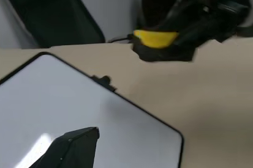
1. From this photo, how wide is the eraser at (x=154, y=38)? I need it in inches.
0.7 in
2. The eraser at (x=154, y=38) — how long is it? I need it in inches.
1.4 in
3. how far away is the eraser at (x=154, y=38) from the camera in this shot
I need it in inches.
9.5 in
